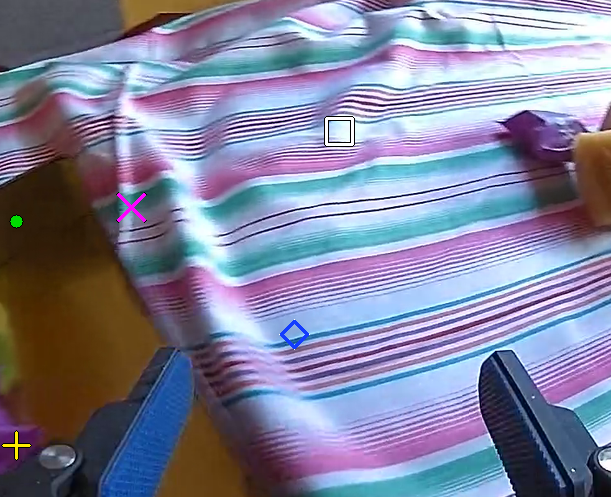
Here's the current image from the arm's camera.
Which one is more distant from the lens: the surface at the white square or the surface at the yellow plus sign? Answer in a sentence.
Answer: The more distant is the surface at the white square.
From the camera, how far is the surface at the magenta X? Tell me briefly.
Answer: Depth: 288 mm.
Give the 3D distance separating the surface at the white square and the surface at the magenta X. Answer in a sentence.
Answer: It comes to 142 mm.
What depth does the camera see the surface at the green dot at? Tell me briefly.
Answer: Estimated at 259 mm.
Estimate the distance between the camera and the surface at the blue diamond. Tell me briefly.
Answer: 242 mm or so.
